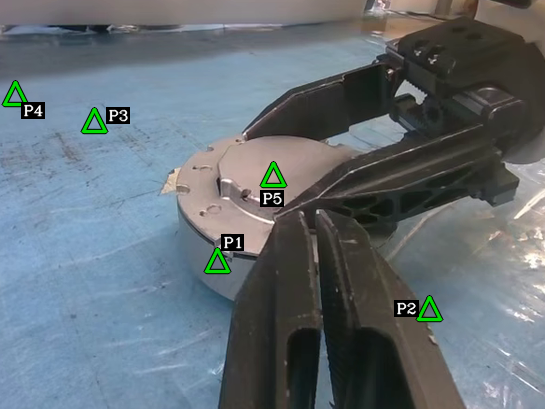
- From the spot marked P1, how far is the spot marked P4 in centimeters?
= 33.4
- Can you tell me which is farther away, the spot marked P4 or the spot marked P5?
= spot marked P4
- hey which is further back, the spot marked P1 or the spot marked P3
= spot marked P3
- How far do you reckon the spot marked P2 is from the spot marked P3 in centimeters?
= 28.0
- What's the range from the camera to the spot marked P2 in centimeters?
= 16.1
